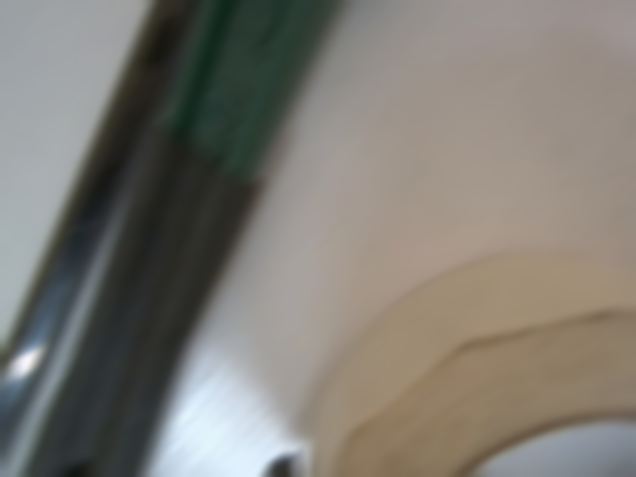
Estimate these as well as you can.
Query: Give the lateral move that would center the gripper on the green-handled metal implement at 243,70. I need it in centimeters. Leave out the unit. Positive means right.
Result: -2.1
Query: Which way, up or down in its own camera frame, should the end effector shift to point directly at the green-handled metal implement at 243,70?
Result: up
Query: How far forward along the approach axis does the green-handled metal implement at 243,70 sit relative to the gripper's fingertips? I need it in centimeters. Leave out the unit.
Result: 2.0
